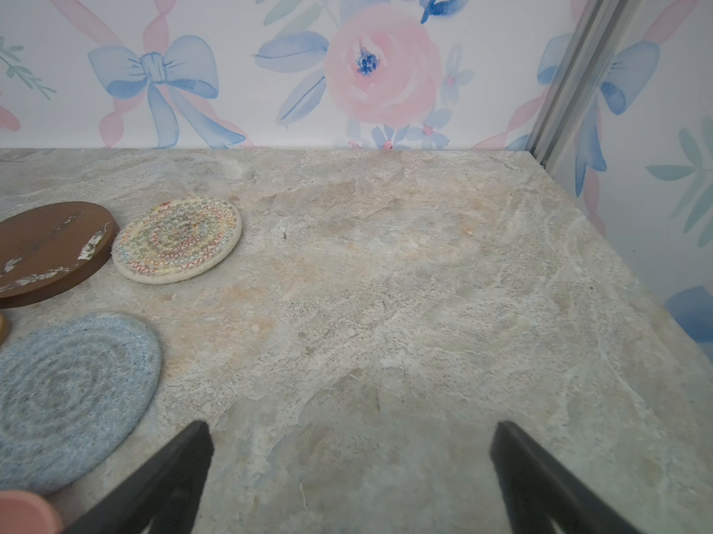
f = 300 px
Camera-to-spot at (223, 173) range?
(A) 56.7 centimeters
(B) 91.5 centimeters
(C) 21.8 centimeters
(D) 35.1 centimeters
(D)
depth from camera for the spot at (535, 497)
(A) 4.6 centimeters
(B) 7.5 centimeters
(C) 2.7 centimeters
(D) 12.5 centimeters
(B)
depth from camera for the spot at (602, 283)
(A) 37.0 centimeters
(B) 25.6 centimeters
(B)
